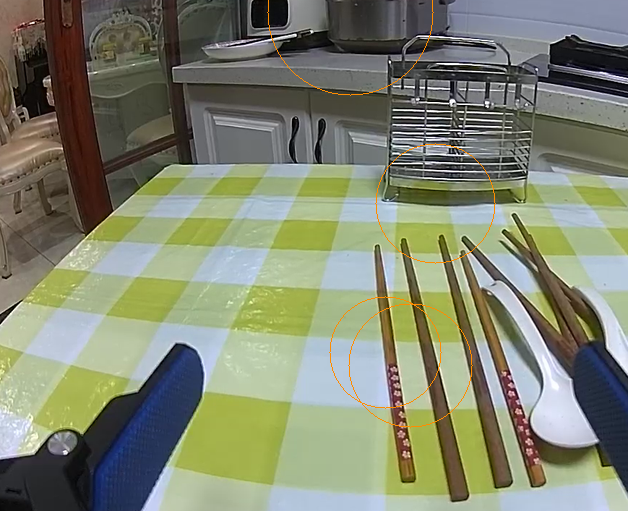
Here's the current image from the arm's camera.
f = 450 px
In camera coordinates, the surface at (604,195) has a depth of 18.0 inches.
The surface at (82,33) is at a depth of 34.2 inches.
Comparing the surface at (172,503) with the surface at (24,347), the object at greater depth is the surface at (24,347).
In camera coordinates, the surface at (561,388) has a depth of 8.7 inches.
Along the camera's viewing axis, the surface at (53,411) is 9.8 inches out.
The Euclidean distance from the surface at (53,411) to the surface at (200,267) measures 7.3 inches.
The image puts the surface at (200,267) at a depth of 15.4 inches.
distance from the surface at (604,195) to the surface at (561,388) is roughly 13.9 inches
